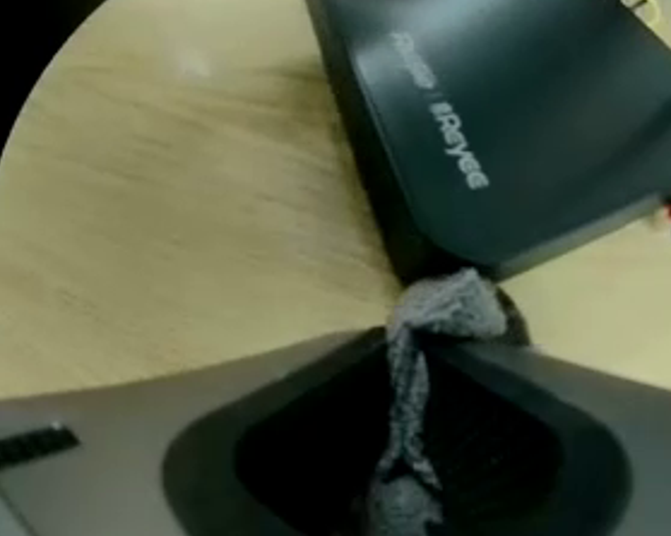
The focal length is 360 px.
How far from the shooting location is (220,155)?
0.500ft

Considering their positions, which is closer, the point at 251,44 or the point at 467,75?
the point at 467,75

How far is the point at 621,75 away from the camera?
0.355 feet

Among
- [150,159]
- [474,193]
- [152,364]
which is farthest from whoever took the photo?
[150,159]

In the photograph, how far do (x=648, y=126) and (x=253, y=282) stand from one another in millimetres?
162

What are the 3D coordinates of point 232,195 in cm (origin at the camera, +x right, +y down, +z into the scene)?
(-4.2, -2.7, 14.7)

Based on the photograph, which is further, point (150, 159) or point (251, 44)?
point (251, 44)

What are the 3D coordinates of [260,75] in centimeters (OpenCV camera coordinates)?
(-4.1, -9.3, 16.6)

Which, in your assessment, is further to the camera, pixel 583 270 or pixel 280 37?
pixel 280 37

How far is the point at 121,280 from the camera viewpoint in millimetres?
137

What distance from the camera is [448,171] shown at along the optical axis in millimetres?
96

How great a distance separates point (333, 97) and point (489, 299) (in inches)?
4.55

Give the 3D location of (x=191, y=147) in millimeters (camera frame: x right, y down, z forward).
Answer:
(-65, -49, 154)

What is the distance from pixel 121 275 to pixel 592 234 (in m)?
0.17

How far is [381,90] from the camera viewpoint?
0.11 m

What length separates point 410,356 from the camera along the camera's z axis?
113 mm

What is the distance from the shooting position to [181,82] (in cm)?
16.6

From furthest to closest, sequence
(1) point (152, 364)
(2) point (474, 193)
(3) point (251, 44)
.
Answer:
(3) point (251, 44) > (1) point (152, 364) > (2) point (474, 193)

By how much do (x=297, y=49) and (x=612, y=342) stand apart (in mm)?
205

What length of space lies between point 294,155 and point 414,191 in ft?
0.24

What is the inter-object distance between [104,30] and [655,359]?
13.23 inches

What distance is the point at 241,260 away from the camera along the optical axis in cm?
13.9

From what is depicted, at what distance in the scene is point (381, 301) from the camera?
13.2 cm
